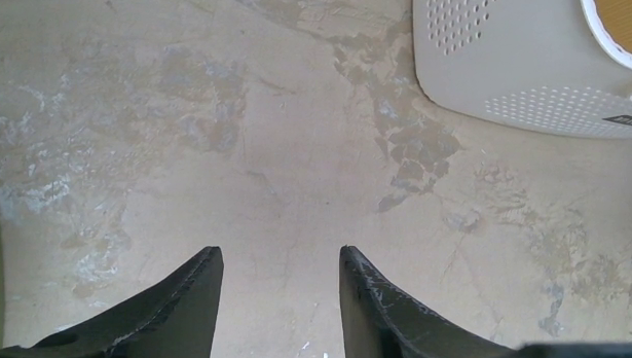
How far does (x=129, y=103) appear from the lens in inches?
13.63

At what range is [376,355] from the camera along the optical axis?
0.08 metres

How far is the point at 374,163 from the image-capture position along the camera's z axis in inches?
16.68

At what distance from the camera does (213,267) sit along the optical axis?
5.09 inches

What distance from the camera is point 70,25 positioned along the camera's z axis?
1.092 feet

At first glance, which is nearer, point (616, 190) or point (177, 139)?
point (177, 139)

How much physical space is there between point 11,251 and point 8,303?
3.7 centimetres

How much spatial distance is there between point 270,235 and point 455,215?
0.20 meters

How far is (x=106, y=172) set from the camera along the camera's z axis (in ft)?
1.11

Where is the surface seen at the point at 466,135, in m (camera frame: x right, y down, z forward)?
(0.156, -0.045, 0.465)

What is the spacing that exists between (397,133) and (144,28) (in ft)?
0.80

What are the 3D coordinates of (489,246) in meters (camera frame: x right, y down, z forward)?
(0.183, 0.071, 0.469)

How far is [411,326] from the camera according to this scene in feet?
0.27

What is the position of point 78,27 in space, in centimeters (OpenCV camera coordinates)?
(-18.3, -11.7, 33.5)

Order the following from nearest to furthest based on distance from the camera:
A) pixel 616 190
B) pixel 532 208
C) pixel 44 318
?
pixel 44 318 → pixel 532 208 → pixel 616 190

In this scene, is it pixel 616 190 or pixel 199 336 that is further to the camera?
pixel 616 190

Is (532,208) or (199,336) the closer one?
(199,336)

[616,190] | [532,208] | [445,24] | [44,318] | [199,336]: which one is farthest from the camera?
[616,190]

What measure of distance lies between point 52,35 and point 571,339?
0.60 m

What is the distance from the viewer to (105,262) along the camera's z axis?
334 mm

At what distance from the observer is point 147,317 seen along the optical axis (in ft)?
0.28

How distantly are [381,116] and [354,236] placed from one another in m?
0.12

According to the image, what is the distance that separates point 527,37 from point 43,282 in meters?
0.39
